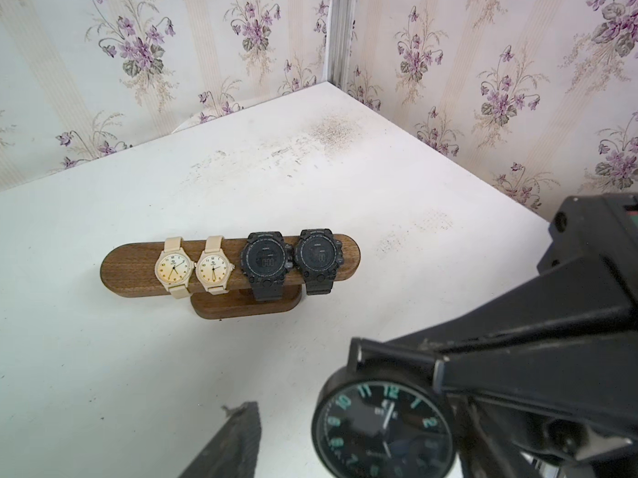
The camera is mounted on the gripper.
[request] The stand located at (127, 266) is to the right of the end effector, true? Answer yes or no.
[reply] No
[request] How far should the hand move laterally to line up with the watch located at (385, 429)? [metres]
[reply] Right: 0.007 m
[request] How far in the gripper's pointing direction does the stand located at (127, 266) lie beyond the fingertips? [metres]
[reply] 0.192 m
